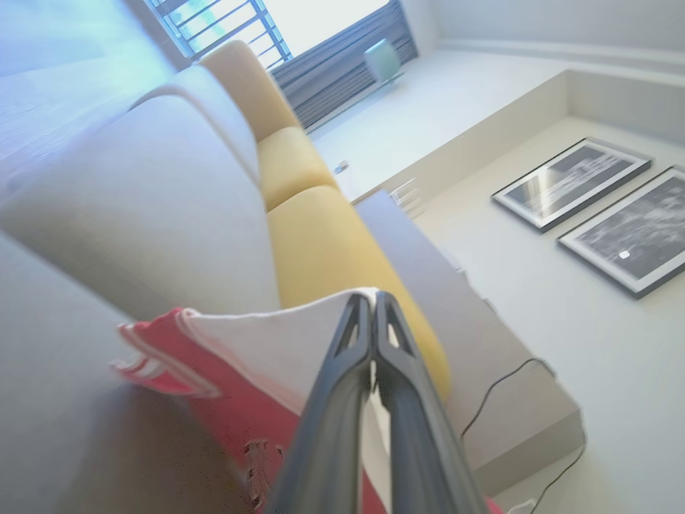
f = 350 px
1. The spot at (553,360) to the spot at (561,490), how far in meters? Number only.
0.397
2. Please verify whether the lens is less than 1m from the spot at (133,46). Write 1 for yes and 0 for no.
0
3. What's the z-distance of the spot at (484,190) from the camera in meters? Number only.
1.942
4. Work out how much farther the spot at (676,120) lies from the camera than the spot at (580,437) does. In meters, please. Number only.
0.623
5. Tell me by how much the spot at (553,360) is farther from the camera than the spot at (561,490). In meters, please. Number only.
0.263
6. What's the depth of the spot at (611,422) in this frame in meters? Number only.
0.886
